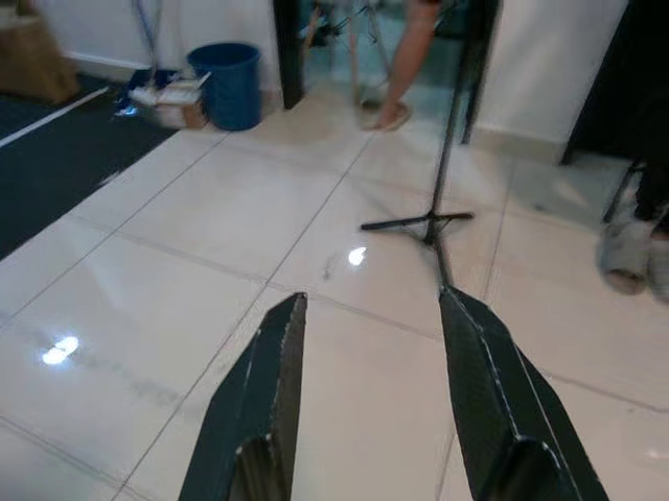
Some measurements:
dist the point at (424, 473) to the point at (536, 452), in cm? The distance is about 83.4 cm.
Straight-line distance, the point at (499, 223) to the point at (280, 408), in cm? roughly 128.3 cm
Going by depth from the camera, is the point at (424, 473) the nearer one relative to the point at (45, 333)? Yes.
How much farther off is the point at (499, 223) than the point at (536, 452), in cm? My estimate is 119.2 cm.
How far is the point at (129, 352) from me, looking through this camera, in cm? It's 96.2 cm away.
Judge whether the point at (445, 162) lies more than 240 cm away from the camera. No.
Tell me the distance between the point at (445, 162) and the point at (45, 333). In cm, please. 102.7 cm or so.
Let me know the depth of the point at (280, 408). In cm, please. Its depth is about 7.5 cm.
